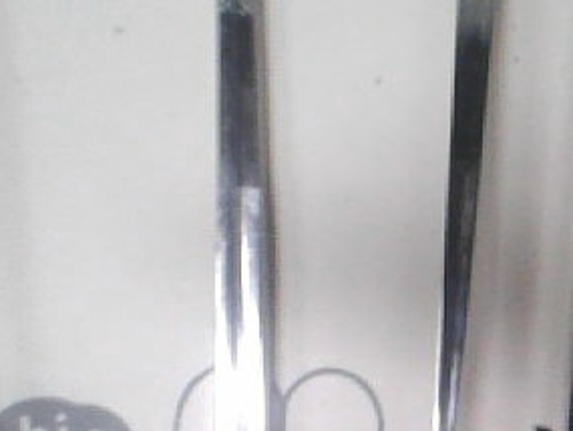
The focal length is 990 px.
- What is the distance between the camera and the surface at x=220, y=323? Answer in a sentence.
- It's about 8.7 inches away.
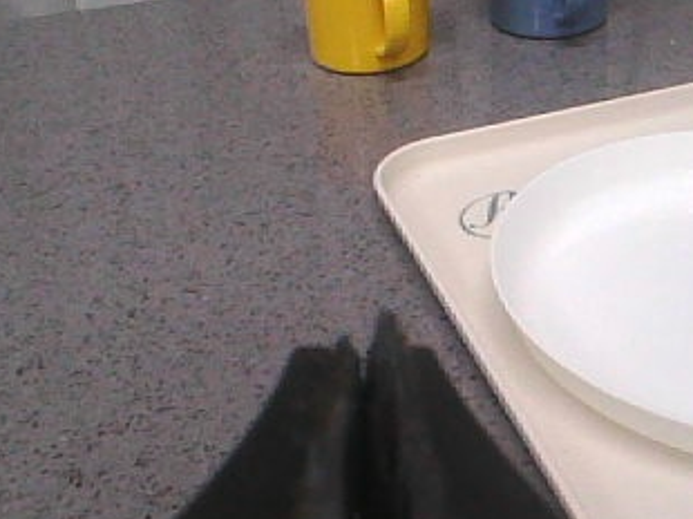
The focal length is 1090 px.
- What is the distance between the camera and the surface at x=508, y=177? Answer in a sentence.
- It's about 19.0 inches away.
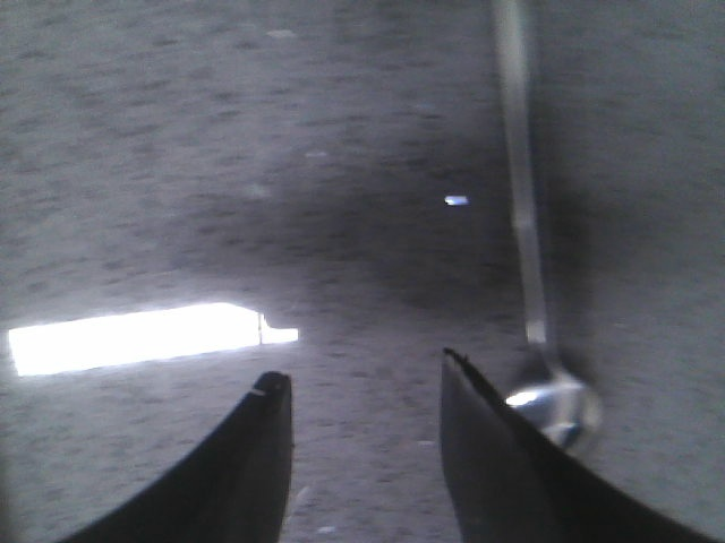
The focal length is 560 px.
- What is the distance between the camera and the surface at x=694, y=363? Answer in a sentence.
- It's about 7.9 inches away.
